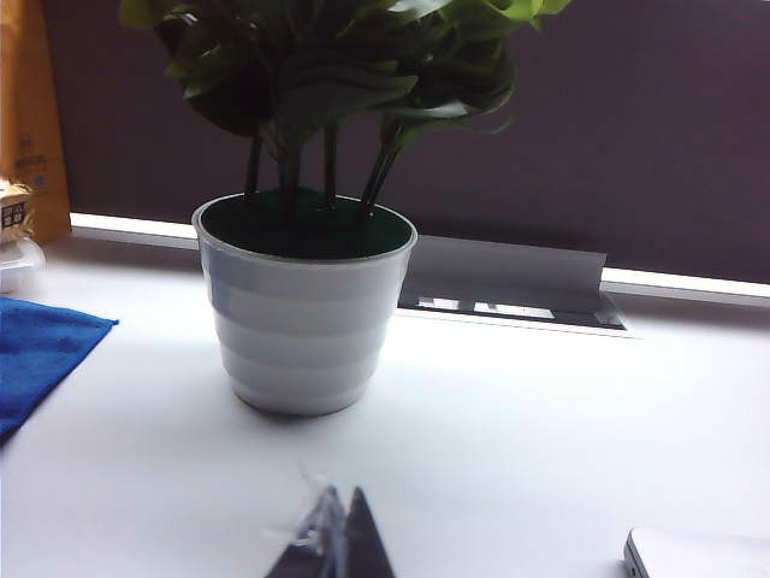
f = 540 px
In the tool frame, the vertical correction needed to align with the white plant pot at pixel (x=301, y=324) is 4.4 inches down.
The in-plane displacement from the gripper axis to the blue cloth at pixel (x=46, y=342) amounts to 10.9 inches left and 6.8 inches down.
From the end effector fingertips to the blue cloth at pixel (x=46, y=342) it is 17.5 inches.
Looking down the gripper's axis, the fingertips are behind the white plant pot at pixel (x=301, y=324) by 9.3 inches.
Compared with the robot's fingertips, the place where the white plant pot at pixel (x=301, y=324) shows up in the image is higher.
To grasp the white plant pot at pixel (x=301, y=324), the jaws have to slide left.
